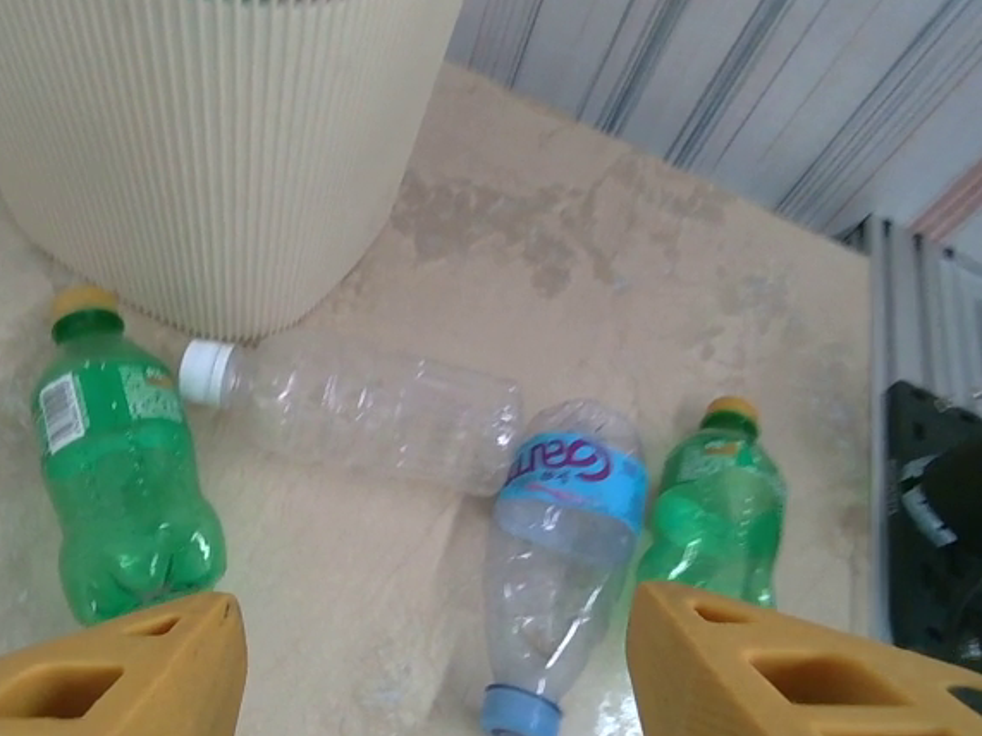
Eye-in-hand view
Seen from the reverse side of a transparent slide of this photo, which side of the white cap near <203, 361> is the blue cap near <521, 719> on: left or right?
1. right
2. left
2. left
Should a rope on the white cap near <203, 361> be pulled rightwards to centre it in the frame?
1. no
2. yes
2. yes
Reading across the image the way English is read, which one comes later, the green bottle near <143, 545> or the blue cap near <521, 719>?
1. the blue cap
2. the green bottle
1. the blue cap
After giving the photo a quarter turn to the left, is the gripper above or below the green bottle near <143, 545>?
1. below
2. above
2. above
